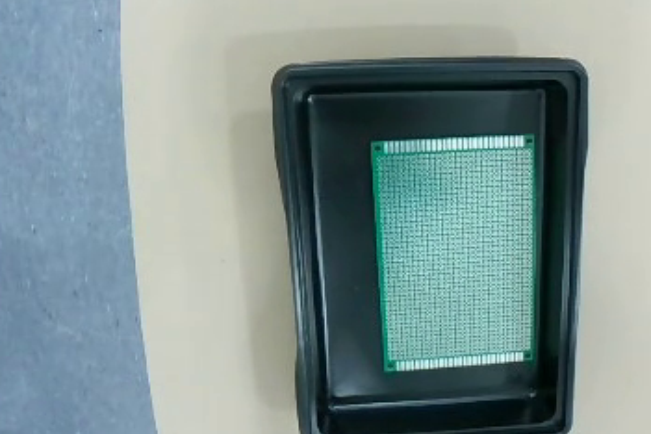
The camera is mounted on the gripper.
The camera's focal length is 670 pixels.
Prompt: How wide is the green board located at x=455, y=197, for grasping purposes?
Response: 8.0 centimetres

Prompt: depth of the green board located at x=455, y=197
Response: 32.1 centimetres

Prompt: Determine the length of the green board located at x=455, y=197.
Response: 11.8 centimetres

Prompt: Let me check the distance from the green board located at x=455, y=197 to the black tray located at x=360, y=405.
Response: 11.9 centimetres

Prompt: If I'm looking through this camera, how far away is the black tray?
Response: 34.7 centimetres

